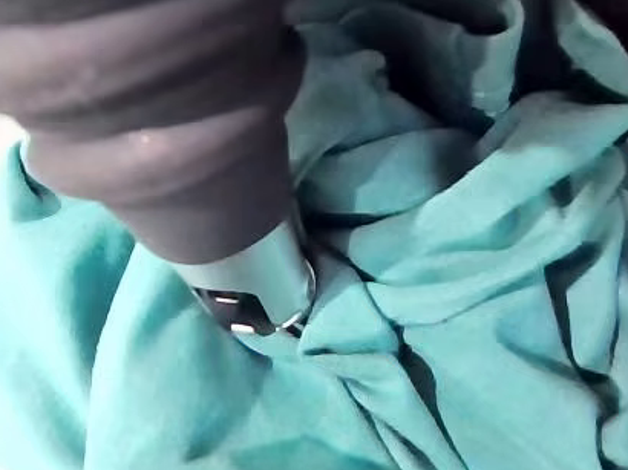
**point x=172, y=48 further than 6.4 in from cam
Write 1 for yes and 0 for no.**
0

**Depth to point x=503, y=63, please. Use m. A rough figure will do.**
About 0.10 m.

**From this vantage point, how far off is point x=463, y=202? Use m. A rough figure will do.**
About 0.09 m.

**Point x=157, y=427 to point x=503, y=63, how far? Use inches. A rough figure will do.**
About 4 in.

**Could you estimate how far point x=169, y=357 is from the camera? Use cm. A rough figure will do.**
About 9 cm.

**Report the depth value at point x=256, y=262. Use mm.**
About 78 mm.

